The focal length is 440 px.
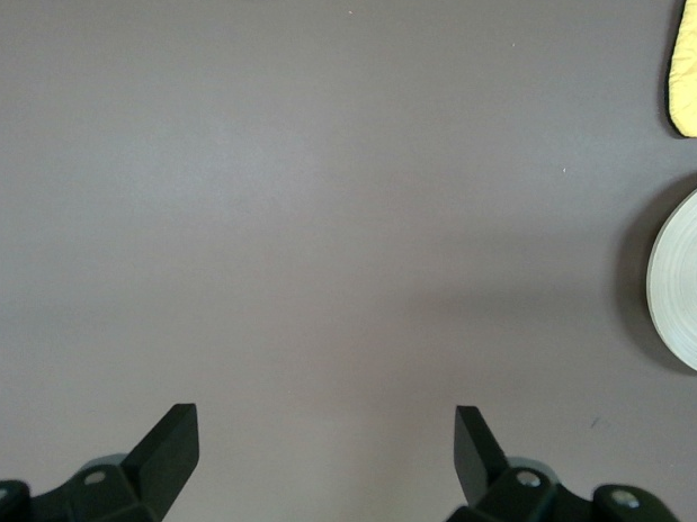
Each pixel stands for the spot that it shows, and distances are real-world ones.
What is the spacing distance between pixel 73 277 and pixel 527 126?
2.234 ft

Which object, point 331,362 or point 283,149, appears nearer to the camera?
point 283,149

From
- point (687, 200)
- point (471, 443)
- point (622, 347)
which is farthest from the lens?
point (622, 347)

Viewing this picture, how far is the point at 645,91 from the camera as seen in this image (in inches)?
22.67

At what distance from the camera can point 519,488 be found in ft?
0.33

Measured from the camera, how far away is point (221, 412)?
2.177ft

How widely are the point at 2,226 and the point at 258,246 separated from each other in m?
0.38

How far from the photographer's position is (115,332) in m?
0.65

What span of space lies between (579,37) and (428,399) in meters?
0.54

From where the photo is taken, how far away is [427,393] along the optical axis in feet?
2.12

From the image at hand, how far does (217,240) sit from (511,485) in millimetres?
577

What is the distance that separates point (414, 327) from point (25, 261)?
58.0 centimetres

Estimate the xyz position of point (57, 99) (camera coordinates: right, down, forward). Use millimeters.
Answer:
(-402, -224, 607)

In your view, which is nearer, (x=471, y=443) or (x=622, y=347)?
(x=471, y=443)

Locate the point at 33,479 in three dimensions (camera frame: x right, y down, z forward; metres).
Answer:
(-0.502, 0.349, 0.692)

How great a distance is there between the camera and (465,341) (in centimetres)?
63.3

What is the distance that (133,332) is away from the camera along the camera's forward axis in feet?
2.14

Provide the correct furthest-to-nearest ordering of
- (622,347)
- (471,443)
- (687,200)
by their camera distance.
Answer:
(622,347)
(687,200)
(471,443)

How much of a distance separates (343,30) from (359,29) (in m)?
0.02

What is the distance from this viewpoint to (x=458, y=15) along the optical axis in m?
0.57

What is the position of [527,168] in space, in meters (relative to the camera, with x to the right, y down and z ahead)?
(0.246, -0.127, 0.595)

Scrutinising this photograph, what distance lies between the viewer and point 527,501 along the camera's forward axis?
3.76 inches
